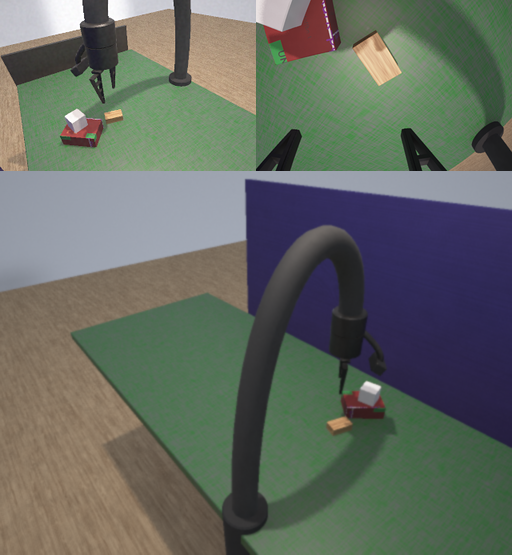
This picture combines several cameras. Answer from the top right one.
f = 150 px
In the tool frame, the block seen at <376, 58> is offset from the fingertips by 0.9 inches to the right, 0.5 inches up and 3.8 inches forward.
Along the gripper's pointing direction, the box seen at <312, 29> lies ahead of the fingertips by 3.2 inches.
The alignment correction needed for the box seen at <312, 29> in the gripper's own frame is 1.5 inches to the left and 2.0 inches up.
